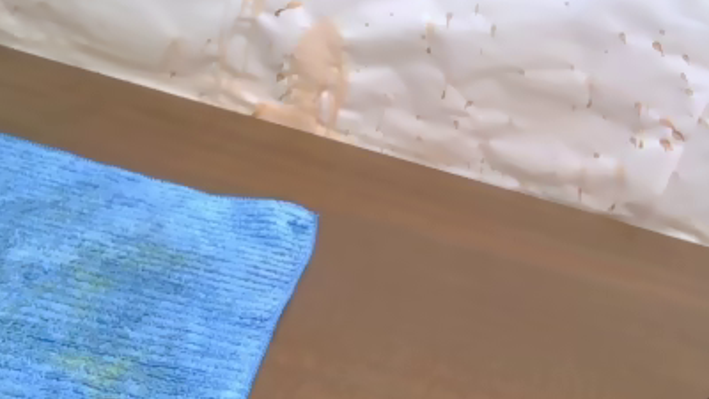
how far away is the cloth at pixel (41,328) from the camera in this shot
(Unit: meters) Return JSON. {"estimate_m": 0.310}
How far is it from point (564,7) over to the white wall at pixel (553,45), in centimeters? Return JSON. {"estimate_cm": 3.5}
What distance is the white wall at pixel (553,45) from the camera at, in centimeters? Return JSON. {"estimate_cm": 55.2}
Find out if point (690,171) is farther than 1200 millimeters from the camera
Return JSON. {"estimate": false}
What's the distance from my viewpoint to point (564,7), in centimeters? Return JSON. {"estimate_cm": 53.9}
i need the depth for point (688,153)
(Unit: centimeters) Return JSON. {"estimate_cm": 57.3}
